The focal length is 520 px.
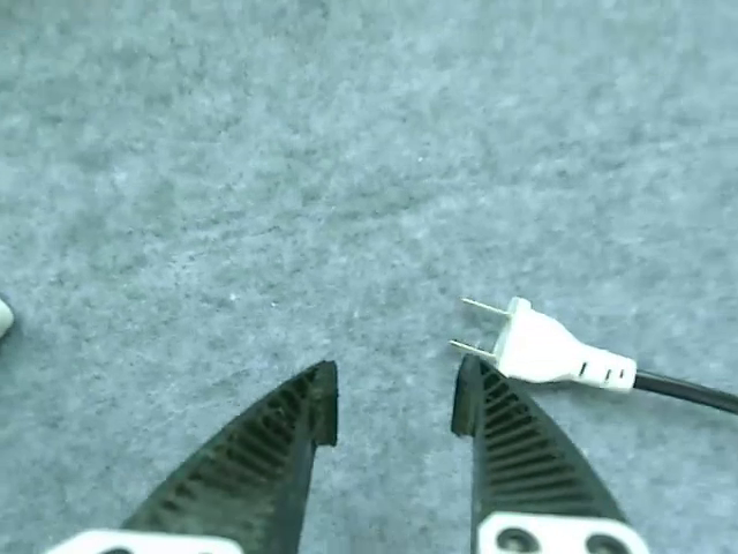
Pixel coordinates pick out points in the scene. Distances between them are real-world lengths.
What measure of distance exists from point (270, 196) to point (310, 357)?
5.0 cm

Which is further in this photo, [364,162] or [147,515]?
[364,162]

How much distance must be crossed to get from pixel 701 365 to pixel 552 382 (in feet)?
0.150

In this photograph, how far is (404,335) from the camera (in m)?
0.157

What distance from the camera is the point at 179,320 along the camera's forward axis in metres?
0.156

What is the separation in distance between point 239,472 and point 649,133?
0.484ft

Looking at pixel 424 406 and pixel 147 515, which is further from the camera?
pixel 424 406

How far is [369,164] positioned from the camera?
0.515 ft

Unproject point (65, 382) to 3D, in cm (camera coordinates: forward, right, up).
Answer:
(15.5, -9.5, -3.1)

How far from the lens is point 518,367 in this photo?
5.72 inches

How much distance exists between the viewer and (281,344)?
0.512 ft

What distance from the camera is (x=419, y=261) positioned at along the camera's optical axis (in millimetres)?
157

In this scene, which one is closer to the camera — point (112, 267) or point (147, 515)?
point (147, 515)

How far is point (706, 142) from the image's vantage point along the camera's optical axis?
0.520 ft

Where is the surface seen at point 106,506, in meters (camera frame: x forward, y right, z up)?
(0.155, -0.082, -0.068)

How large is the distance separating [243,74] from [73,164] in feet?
0.190

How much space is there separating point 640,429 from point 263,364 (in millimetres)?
116

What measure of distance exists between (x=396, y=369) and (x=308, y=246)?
0.046m

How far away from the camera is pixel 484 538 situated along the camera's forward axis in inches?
2.93

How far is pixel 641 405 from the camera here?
6.23 inches

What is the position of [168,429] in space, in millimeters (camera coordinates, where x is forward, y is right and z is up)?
(156, -64, -45)
